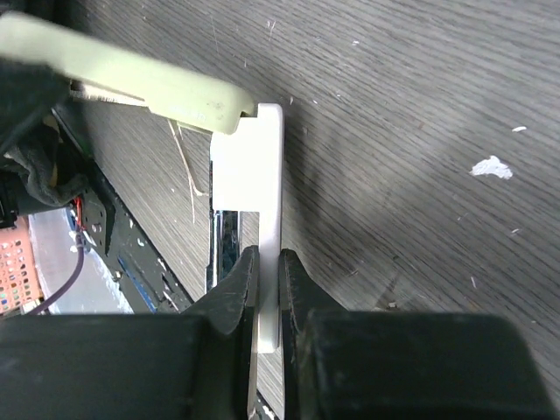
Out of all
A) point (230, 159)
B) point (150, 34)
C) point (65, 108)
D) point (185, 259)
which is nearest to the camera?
point (230, 159)

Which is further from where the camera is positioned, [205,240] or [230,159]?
[205,240]

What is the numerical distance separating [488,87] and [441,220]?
0.139ft

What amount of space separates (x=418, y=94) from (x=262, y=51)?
7.7 cm

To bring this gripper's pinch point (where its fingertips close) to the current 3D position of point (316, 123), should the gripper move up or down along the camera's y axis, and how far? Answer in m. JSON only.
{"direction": "up", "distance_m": 0.055}

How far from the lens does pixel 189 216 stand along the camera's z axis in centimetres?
23.6

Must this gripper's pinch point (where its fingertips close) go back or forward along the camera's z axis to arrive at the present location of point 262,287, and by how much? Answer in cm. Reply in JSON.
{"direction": "back", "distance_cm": 1.8}

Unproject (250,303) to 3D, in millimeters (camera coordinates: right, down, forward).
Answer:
(-6, 23, 88)

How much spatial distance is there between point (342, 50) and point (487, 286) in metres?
0.096

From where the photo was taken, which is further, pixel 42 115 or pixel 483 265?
pixel 42 115

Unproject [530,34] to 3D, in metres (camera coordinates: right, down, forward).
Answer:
(0.066, -0.046, 0.088)

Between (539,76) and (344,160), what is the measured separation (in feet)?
0.214

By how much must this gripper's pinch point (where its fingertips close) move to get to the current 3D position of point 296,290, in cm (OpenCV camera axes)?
(0.8, 0.3, -5.5)

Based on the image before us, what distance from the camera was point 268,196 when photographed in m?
0.133

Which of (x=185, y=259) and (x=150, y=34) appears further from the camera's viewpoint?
(x=185, y=259)

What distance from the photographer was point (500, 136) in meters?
0.098

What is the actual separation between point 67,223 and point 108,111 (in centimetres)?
25.3

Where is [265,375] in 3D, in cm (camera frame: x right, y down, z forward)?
(-0.6, 10.1, 21.3)

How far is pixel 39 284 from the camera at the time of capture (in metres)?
0.809

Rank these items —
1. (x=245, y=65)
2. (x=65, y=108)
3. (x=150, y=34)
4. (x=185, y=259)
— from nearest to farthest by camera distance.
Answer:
(x=245, y=65), (x=150, y=34), (x=185, y=259), (x=65, y=108)

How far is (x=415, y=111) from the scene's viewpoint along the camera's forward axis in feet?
0.371

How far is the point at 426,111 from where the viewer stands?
0.363 ft

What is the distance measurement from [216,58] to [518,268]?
0.530ft

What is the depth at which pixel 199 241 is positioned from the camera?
23.4 cm

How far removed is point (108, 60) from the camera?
125 millimetres

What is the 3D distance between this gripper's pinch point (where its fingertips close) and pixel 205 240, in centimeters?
9.0

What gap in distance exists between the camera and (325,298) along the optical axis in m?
0.089
